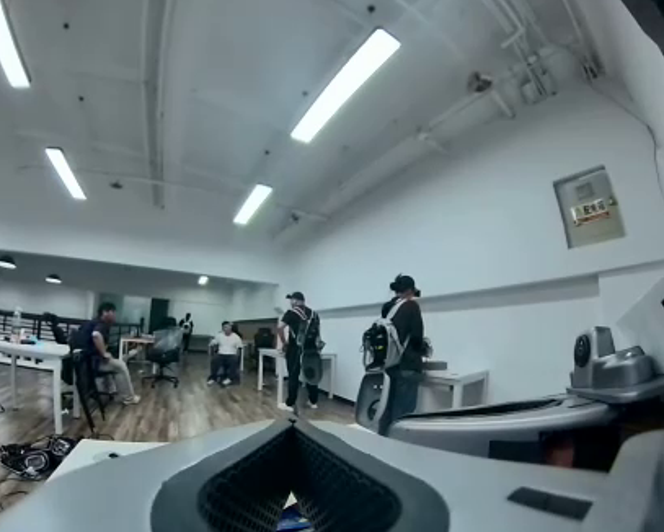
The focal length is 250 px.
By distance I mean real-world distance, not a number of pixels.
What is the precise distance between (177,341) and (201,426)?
80.20 inches

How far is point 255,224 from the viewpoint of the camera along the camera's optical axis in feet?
15.054

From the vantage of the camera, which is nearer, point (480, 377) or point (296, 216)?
point (480, 377)

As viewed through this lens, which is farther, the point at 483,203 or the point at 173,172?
the point at 173,172

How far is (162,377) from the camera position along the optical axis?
3161 millimetres

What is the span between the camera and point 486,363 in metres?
1.944

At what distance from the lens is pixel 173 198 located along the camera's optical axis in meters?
3.597

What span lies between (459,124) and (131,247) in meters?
4.796

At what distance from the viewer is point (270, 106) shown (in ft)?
7.761

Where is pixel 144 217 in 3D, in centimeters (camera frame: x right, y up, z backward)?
(-313.1, 92.2, -346.4)

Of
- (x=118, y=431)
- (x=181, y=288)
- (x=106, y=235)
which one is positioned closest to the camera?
(x=118, y=431)

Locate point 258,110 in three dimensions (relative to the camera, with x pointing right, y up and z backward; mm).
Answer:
(-721, 1693, -2384)

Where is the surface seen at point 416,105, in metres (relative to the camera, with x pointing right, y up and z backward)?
(0.893, 1.632, -2.326)

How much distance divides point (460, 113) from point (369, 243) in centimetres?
181.9

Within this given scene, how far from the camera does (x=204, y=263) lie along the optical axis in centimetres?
406.1

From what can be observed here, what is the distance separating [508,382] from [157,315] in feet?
17.405

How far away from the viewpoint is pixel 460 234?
2329mm

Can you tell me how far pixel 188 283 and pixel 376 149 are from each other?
4056 millimetres

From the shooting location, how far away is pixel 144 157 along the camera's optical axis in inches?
107.83

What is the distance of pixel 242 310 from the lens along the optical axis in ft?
16.611

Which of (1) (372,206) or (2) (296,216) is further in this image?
(2) (296,216)

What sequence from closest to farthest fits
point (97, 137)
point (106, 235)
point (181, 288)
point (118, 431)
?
point (118, 431), point (97, 137), point (106, 235), point (181, 288)

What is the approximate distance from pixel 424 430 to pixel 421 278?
2.669 metres
